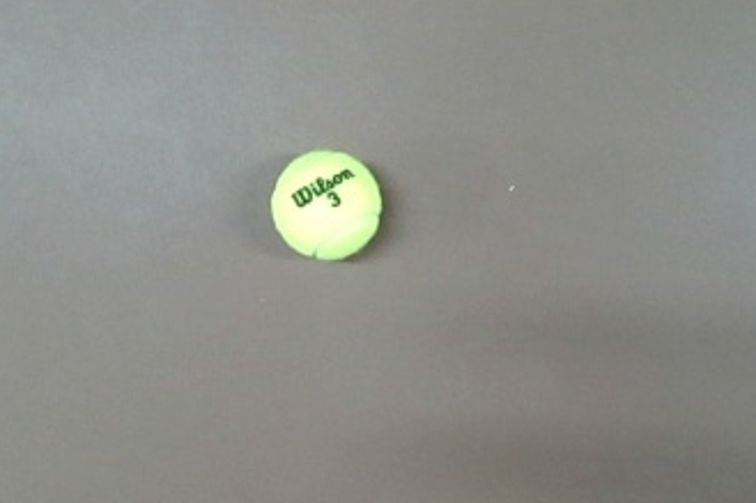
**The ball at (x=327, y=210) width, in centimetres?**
7.0

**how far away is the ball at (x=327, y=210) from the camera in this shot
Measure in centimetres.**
54.1

